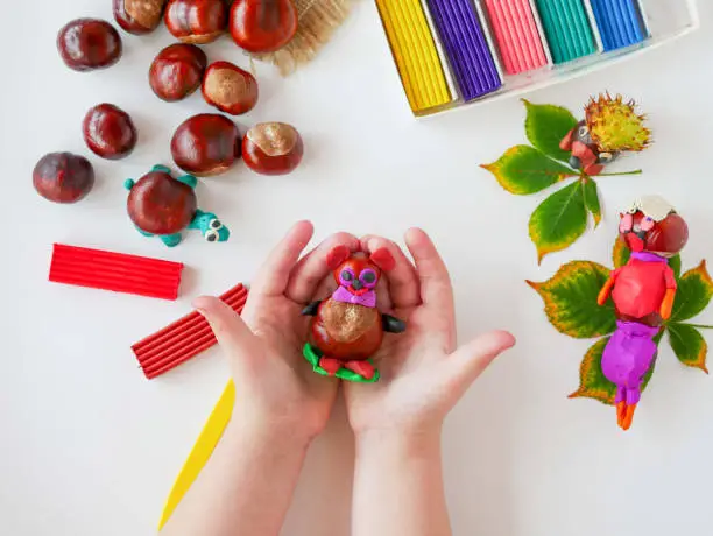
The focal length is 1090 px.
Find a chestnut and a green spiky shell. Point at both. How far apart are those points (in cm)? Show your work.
Chestnut: pixel (205, 145), depth: about 53.0 cm
Green spiky shell: pixel (616, 125), depth: about 51.9 cm
Gap in the image plane: about 19.7 cm
Depth gap = 53.0 - 51.9 = 1.1 cm
Straight-line distance = sqrt(gap in the image plane^2 + depth gap^2) = sqrt(19.7^2 + 1.1^2) = 19.7 cm
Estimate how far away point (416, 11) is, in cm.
53.2
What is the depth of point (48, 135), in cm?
55.0
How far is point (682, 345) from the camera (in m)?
0.554
